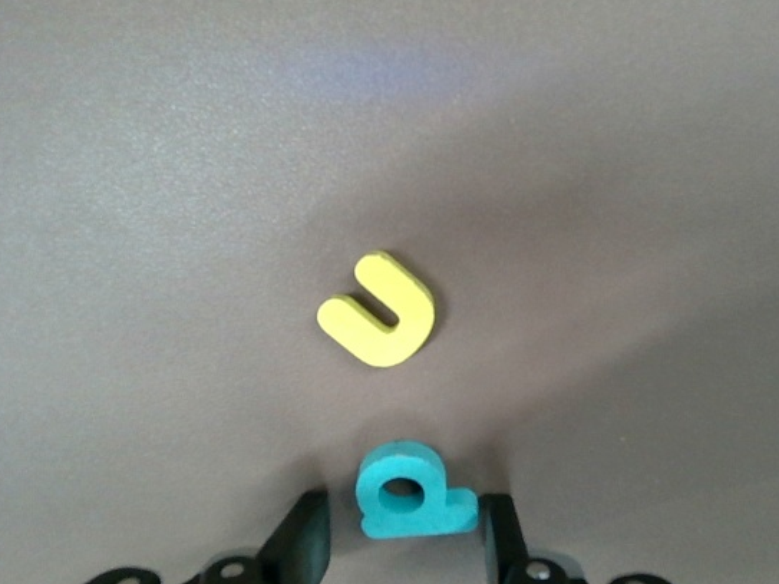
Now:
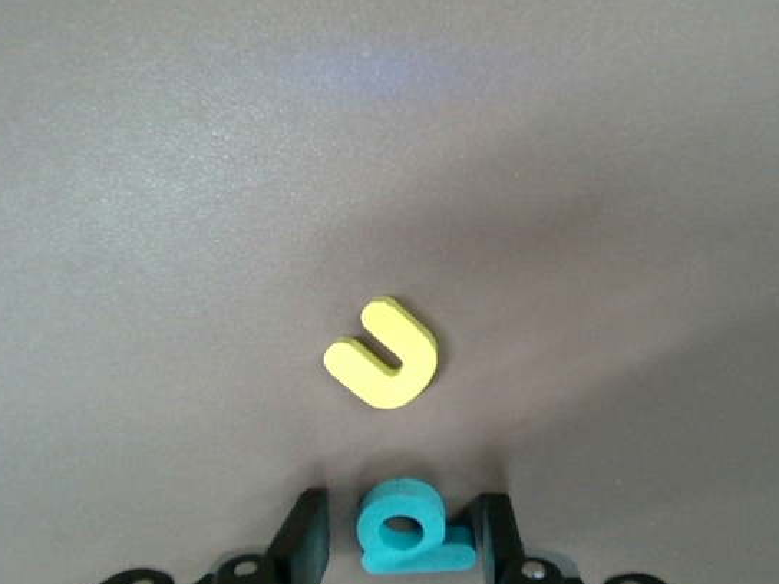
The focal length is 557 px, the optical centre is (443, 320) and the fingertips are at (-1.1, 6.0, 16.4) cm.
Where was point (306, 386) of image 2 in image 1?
[300, 347]
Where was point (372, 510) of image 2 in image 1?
[371, 472]
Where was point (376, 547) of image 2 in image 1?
[376, 511]
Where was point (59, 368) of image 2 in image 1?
[43, 334]
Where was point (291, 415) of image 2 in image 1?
[285, 378]
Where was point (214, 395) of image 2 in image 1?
[205, 359]
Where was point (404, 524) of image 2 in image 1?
[404, 487]
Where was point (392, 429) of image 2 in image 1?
[390, 389]
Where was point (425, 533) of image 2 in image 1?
[426, 495]
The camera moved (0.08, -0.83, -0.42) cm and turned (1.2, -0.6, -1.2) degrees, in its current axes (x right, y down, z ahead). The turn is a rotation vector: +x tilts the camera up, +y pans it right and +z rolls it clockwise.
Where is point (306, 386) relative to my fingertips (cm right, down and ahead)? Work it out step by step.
Same point in image 1: (300, 347)
Lens distortion: small
With the camera's turn undone = (300, 347) rotated by (-1.2, 0.6, 1.2) degrees = (305, 356)
Shift in y = 356 - 386 = -30 px
Pixels from centre = 356 - 320 = 36 px
Depth = (focal length * move down - pixels from centre * move ahead) / shift = (557 * (-0.83) - 36 * (-0.42)) / (-30) = (-462.31 - (-15.12)) / (-30) = -447.19 / (-30) = 14.9 cm
Right of the camera = (x - centre x) * depth / focal length = (306 - 443) * 14.9 / 557 = -3.7 cm
Down from the camera = (y - centre y) * depth / focal length = (386 - 320) * 14.9 / 557 = 1.8 cm
From the fingertips = (right, down, depth) - fingertips = (-3.7, 1.8, 14.9) - (-1.1, 6.0, 16.4) = (-2.6, -4.2, -1.5) cm
Between the fingers? no
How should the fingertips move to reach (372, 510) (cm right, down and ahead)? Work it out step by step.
Same point in image 1: (371, 472)
Lens distortion: small
With the camera's turn undone = (371, 472) rotated by (-1.2, 0.6, 1.2) degrees = (373, 483)
Shift in y = 483 - 510 = -27 px
Pixels from centre = 483 - 320 = 163 px
Depth = (focal length * move down - pixels from centre * move ahead) / shift = (557 * (-0.83) - 163 * (-0.42)) / (-27) = (-462.31 - (-68.46)) / (-27) = -393.85 / (-27) = 14.6 cm
Right of the camera = (x - centre x) * depth / focal length = (372 - 443) * 14.6 / 557 = -1.9 cm
Down from the camera = (y - centre y) * depth / focal length = (510 - 320) * 14.6 / 557 = 5.0 cm
From the fingertips = (right, down, depth) - fingertips = (-1.9, 5.0, 14.6) - (-1.1, 6.0, 16.4) = (-0.8, -1.0, -1.8) cm
Between the fingers? maybe
